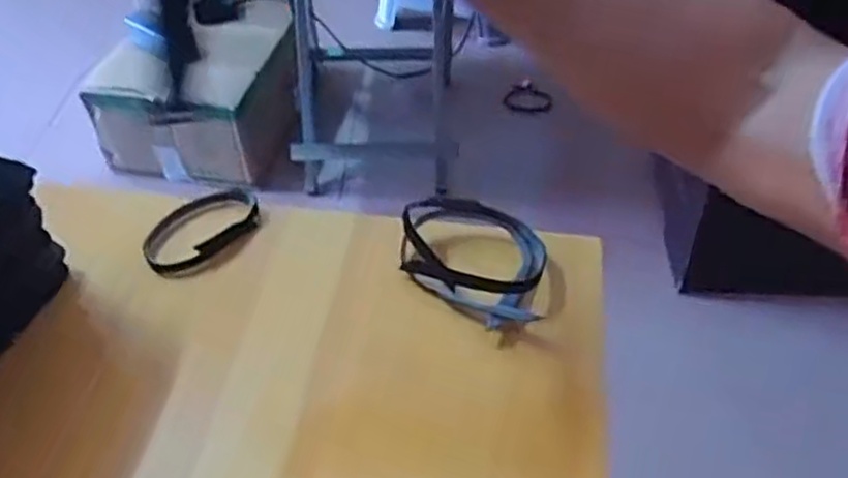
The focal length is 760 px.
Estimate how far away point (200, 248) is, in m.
0.53
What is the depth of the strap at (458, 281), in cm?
49.7
